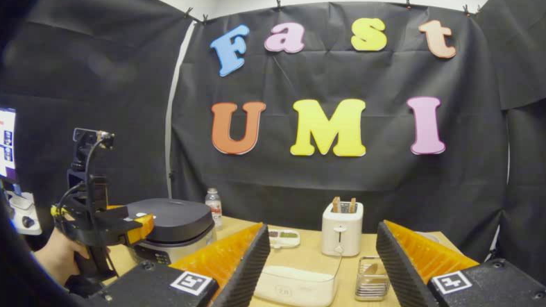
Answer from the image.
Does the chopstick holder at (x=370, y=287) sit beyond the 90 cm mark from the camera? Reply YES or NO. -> NO
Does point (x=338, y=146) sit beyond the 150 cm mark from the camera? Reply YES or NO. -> NO
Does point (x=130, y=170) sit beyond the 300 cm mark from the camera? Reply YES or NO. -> NO
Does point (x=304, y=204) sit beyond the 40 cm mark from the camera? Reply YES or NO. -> YES
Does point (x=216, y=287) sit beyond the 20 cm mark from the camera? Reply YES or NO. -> NO
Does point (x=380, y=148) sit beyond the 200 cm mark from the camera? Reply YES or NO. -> NO
